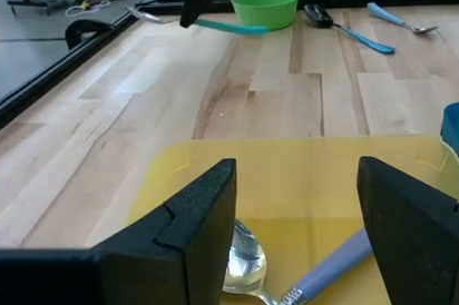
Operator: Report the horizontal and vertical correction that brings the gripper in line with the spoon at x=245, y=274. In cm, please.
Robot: left by 2.2; down by 11.0
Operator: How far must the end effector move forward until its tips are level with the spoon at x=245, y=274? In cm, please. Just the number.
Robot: 7.1
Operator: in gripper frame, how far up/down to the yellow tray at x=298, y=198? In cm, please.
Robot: down by 10.1
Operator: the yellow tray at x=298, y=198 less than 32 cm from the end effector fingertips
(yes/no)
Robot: Yes.
